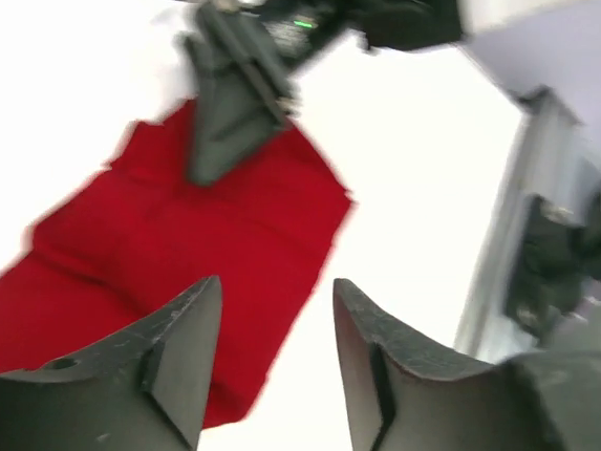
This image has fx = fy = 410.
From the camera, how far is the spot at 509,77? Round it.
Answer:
It's roughly 69 cm from the lens.
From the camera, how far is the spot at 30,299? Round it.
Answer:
It's roughly 25 cm from the lens.
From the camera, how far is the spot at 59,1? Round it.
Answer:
It's roughly 35 cm from the lens.
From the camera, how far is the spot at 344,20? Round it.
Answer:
It's roughly 31 cm from the lens.
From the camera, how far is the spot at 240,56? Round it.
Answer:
It's roughly 28 cm from the lens.
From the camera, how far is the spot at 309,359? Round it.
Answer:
It's roughly 36 cm from the lens.
